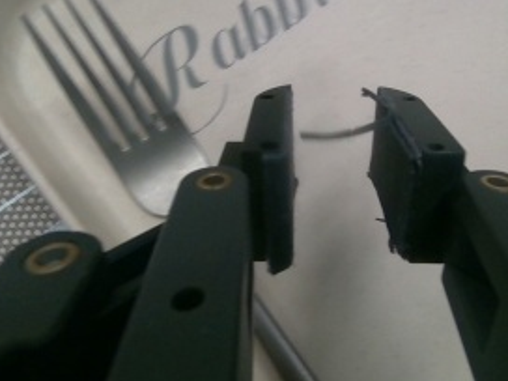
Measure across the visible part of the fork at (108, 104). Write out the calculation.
True size ≈ 2.4 cm
Opposite edges: (83, 122), (151, 77)
Apparent size = √((151 - 83)² + (122 - 77)²) = 82 px
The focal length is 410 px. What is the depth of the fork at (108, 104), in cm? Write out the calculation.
Depth = focal length × true size / apparent size = 410 × 2.4 / 82 = 12.0 cm
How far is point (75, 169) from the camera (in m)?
0.11
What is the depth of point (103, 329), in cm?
6.2
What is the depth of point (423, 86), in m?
0.14
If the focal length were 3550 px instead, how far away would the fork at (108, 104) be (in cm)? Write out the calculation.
Depth = focal length × true size / apparent size = 3550 × 2.4 / 82 = 103.9 cm
